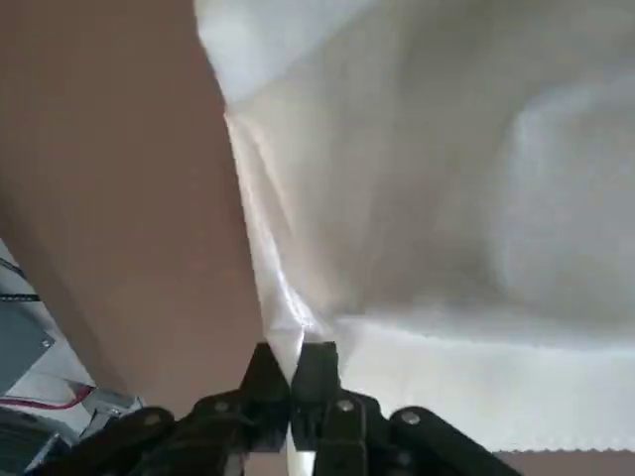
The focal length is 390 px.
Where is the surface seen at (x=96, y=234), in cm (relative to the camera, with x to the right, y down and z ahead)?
(-11.7, -0.4, 20.0)

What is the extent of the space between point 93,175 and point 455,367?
0.194 m

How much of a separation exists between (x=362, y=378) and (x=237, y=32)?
159 millimetres

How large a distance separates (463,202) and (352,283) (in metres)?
0.058

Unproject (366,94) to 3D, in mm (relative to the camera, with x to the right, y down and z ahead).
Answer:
(15, -49, 127)

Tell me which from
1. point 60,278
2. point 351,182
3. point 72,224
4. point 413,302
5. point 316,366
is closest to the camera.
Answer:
point 316,366

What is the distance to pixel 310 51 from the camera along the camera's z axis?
0.122 m

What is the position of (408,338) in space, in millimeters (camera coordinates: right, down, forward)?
(41, 46, 181)

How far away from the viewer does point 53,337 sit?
0.961 ft

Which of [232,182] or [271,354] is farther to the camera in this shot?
[232,182]

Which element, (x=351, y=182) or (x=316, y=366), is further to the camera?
(x=351, y=182)

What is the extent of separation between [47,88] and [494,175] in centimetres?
17.4

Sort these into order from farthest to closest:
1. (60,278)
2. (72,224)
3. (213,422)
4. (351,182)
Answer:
(60,278) → (72,224) → (351,182) → (213,422)

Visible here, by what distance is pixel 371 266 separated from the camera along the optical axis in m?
0.166

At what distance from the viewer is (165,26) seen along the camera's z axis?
0.123 m

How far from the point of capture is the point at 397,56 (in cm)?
11.8

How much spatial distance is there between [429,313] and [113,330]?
0.211 m

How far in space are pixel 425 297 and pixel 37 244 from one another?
8.56 inches

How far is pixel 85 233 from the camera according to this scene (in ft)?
0.661

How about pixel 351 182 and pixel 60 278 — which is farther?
pixel 60 278

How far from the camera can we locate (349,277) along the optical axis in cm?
16.9

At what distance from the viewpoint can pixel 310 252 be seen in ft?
0.540

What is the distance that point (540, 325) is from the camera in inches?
6.54
